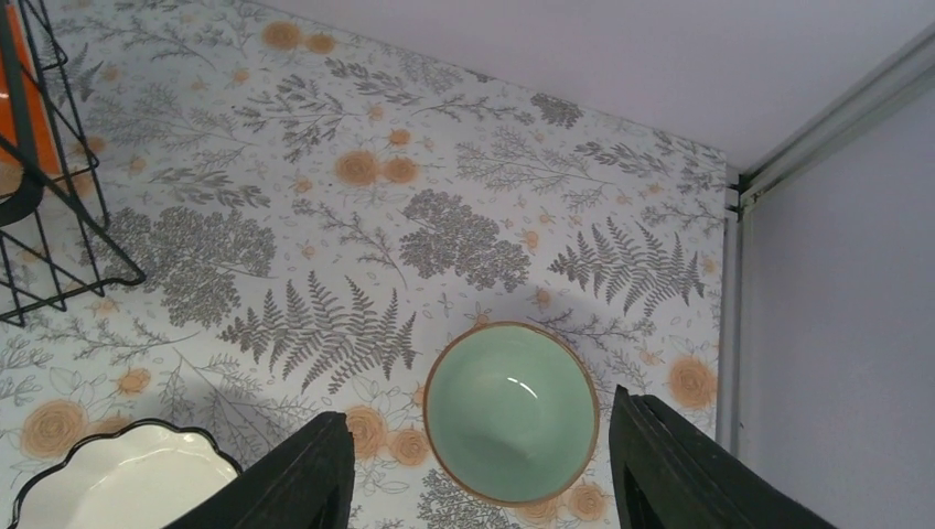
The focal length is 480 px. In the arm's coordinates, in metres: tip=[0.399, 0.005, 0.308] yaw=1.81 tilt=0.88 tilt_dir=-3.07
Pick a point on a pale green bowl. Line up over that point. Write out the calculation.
Pale green bowl: pixel (511, 410)
Spot straight below the gripper: (408, 469)
Offset right in the image ≈ 0.073 m
Offset up in the image ≈ 0.041 m
Image right, in the arm's axes = (cos(yaw), sin(yaw)) = (cos(1.81), sin(1.81)) = (-0.237, 0.972)
Image up, in the arm's axes = (-sin(yaw), cos(yaw)) = (-0.972, -0.237)
Move = offset right * image right + offset up * image up = 0.073 * (-0.237, 0.972) + 0.041 * (-0.972, -0.237) = (-0.057, 0.061) m
Target = tip + move = (0.399, 0.005) + (-0.057, 0.061) = (0.342, 0.066) m
Distance to move = sqrt((-0.057)^2 + 0.061^2) = 0.083 m
Already lined up (within 0.02 m)? 0.083 >= 0.02, so no
